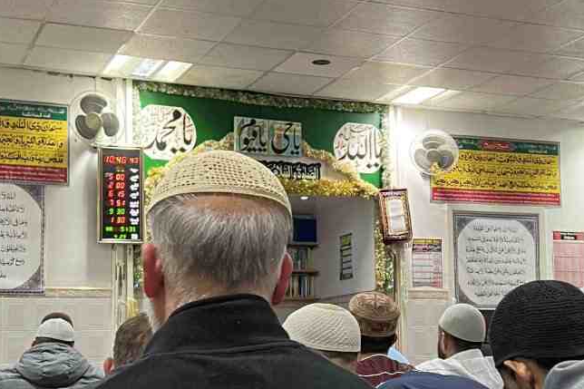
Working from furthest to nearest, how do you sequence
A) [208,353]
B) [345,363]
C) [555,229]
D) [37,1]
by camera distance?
[555,229] → [37,1] → [345,363] → [208,353]

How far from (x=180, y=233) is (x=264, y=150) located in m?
7.89

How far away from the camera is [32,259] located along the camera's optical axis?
8.49 meters

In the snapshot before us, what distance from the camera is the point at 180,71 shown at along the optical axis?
8.66 meters

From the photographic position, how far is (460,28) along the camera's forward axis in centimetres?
762

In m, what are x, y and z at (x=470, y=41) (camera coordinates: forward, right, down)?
(7.93, 1.37, -1.18)

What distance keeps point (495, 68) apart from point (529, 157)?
193 cm

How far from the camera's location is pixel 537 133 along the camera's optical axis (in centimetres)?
1040

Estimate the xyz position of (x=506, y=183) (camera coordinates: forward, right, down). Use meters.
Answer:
(10.13, 2.13, -0.11)

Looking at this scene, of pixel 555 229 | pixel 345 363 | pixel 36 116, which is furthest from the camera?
pixel 555 229

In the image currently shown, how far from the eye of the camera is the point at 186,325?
130cm

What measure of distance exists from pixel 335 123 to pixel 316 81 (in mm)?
707

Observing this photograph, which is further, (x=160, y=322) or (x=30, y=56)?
(x=30, y=56)

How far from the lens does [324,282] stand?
35.3ft

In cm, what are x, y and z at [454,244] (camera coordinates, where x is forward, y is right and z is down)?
(983, 157, 48)

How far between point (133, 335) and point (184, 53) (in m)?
5.52

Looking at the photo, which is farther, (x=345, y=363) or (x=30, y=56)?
(x=30, y=56)

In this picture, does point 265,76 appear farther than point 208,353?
Yes

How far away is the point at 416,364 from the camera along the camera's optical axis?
9458 mm

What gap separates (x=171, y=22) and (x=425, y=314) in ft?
12.5

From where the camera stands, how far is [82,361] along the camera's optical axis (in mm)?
4632

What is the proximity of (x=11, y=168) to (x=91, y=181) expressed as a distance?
2.08ft

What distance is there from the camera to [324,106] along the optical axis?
9.58m
